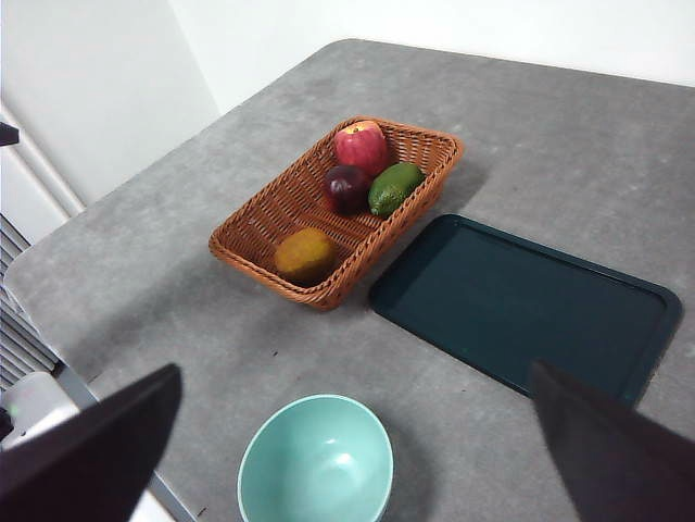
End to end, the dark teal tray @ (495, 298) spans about 269 mm.
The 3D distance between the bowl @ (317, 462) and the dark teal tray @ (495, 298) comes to 234 mm.
